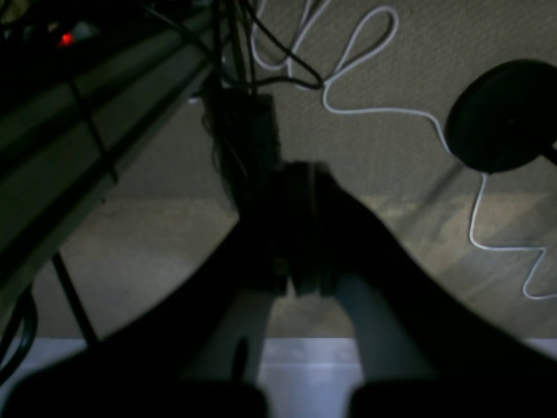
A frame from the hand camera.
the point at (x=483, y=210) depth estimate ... 73.9 centimeters
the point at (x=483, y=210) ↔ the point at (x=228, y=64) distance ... 66.8 centimeters
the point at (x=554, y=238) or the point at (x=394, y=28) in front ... The point at (x=394, y=28)
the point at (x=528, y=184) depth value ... 68.9 centimeters
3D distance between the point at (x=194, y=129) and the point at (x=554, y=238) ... 95.7 centimeters
